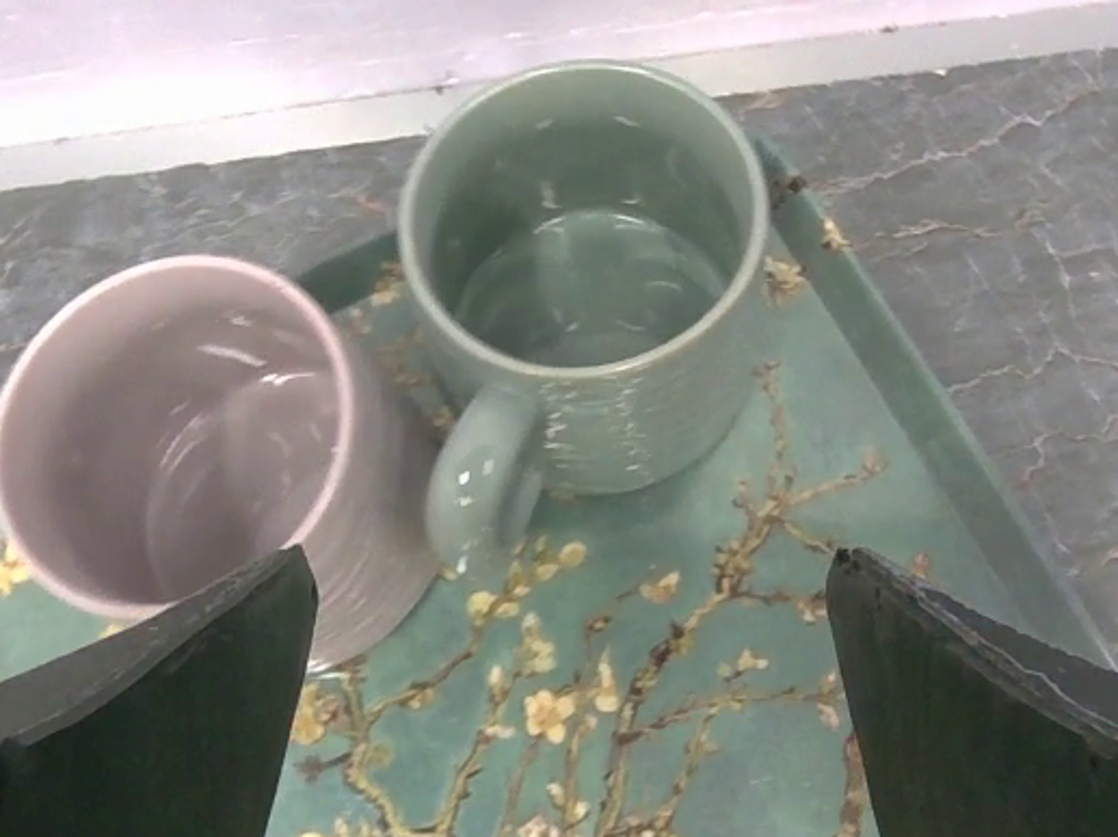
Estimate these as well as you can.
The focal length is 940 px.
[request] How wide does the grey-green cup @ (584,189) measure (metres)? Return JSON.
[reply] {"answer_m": 0.08}
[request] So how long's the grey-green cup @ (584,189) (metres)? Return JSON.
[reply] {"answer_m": 0.12}
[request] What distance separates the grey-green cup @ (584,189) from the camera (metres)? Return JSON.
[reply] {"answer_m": 0.30}
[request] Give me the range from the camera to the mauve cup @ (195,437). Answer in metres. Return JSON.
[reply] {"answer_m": 0.30}
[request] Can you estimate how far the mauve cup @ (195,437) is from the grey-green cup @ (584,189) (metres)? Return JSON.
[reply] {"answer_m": 0.15}
